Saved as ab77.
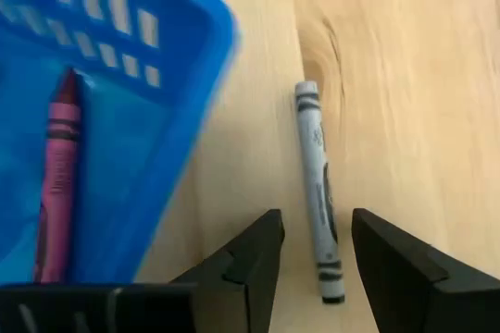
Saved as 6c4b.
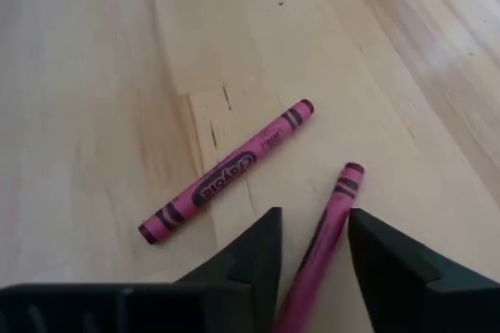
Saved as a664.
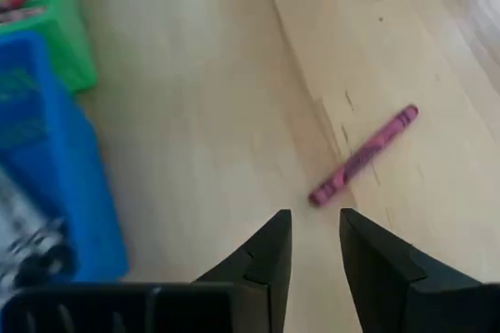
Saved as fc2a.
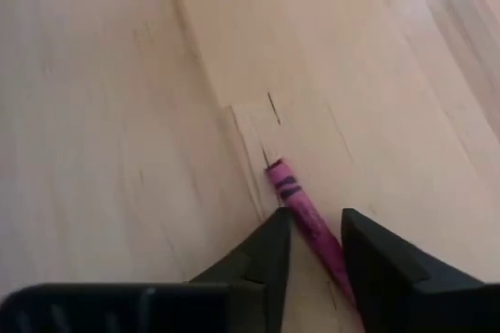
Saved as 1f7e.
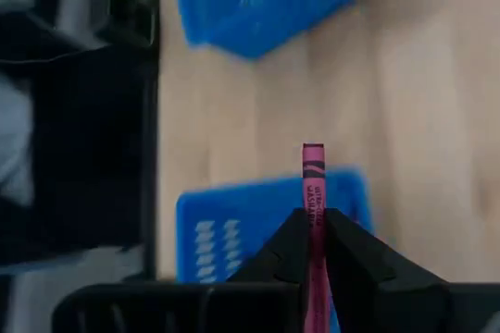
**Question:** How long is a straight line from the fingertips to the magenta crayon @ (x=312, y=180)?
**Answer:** 18 millimeters

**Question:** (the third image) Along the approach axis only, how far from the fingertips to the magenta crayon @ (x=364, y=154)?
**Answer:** 63 millimeters

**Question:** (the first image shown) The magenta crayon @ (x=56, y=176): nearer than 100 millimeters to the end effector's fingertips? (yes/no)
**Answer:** yes

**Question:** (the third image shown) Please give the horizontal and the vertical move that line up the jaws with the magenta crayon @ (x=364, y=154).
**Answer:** 30 millimeters right; 4 millimeters up

